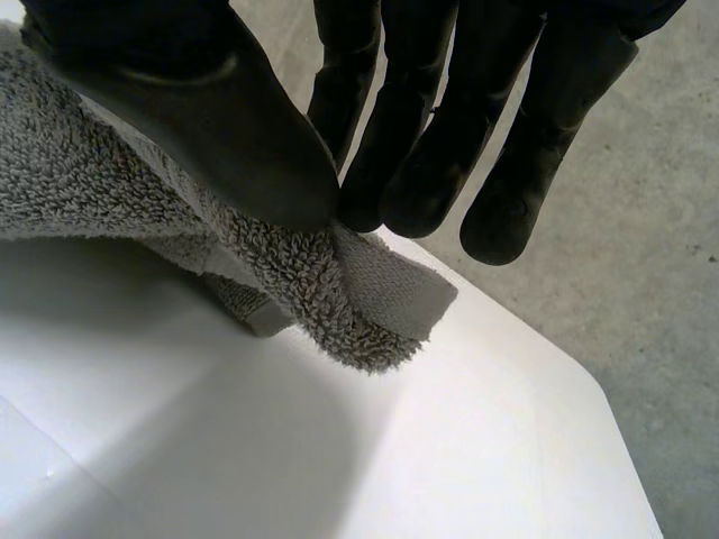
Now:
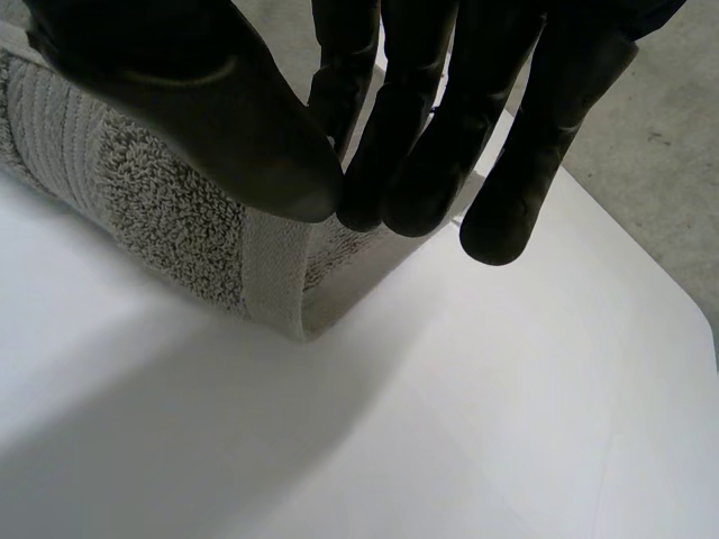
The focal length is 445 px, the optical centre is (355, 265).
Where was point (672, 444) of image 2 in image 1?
out of view
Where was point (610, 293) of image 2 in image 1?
[507, 383]
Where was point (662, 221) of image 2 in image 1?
[533, 294]
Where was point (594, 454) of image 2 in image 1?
out of view
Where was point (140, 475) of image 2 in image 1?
out of view
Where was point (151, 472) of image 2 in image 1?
out of view
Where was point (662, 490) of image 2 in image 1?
out of view
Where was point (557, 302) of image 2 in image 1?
[458, 414]
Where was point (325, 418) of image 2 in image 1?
out of view
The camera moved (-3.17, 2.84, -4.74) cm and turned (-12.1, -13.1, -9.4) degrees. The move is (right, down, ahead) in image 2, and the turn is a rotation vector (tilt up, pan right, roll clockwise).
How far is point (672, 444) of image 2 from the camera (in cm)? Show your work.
Same point in image 1: out of view, so can't triangulate
Depth ≈ 34.1 cm
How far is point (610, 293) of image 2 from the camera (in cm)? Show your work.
Same point in image 1: (507, 383)
Lens distortion: small
Without the rotation = (507, 383) rotated by (12.1, 13.1, 9.4) degrees = (607, 327)
Shift in y = 327 - 293 = 34 px
Pixels from centre = 327 - 265 = 62 px
Depth = (focal length · move down - pixels from centre · move ahead) / shift = (445 · 2.84 - 62 · (-4.74)) / 34 = (1263.8 - (-293.88)) / 34 = 1557.68 / 34 = 45.8 cm
